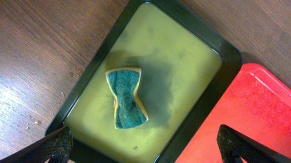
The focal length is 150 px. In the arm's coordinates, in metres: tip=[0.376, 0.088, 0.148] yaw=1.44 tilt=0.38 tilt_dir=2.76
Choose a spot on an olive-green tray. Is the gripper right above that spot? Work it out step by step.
Olive-green tray: at (145, 151)
Spot straight below the gripper: (136, 95)
Error right in the picture: about 0.017 m
Error up in the picture: about -0.108 m
Picture right, in the arm's axes = (cos(yaw), sin(yaw)) = (cos(1.44), sin(1.44)) = (0.130, 0.991)
Picture up, in the arm's axes = (-sin(yaw), cos(yaw)) = (-0.991, 0.130)
Move = error right * picture right + error up * picture up = 0.017 * (0.130, 0.991) + (-0.108) * (-0.991, 0.130) = (0.109, 0.003) m
Target = tip + move = (0.376, 0.088) + (0.109, 0.003) = (0.485, 0.091) m
Distance to move = sqrt(0.109^2 + 0.003^2) = 0.109 m
Lined up (within 0.02 m)? 0.109 >= 0.02, so no
